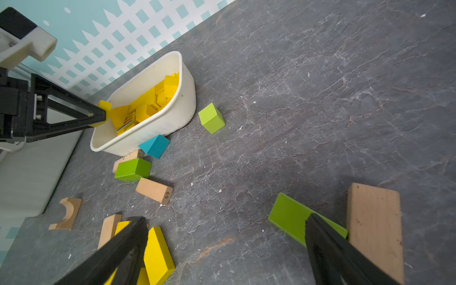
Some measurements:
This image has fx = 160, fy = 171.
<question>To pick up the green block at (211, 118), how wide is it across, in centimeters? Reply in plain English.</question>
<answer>To fit around the green block at (211, 118), the fingers should spread 3.3 centimeters.</answer>
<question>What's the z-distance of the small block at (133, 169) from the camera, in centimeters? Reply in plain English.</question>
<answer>The camera is separated from the small block at (133, 169) by 28.9 centimeters.</answer>
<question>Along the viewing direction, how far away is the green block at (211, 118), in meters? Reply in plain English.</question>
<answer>The camera is separated from the green block at (211, 118) by 0.253 meters.</answer>
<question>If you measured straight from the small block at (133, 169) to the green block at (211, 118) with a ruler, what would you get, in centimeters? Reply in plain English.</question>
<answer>The small block at (133, 169) and the green block at (211, 118) sit about 17.0 centimeters from each other.</answer>
